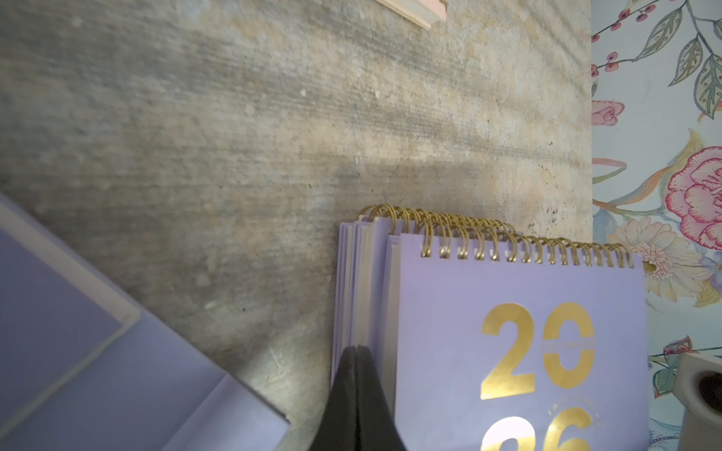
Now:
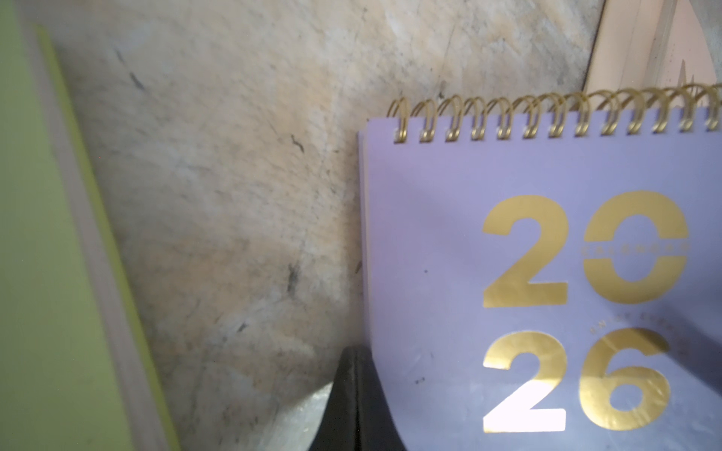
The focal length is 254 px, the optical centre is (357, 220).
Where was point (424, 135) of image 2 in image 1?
moved
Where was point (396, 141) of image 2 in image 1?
moved
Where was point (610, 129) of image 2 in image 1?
moved
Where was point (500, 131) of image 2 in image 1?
moved
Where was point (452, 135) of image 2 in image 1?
moved
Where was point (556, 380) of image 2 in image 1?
out of view
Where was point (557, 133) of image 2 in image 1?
moved
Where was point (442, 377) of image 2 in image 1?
out of view
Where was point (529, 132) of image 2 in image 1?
moved
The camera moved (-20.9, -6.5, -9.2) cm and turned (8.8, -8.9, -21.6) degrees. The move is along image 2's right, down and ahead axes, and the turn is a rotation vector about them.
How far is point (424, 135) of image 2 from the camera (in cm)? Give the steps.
Match in image 1: it moved, so can't triangulate
Depth ≈ 8.1 cm
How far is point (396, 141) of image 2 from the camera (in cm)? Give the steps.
Match in image 1: it moved, so can't triangulate
Depth ≈ 8.2 cm
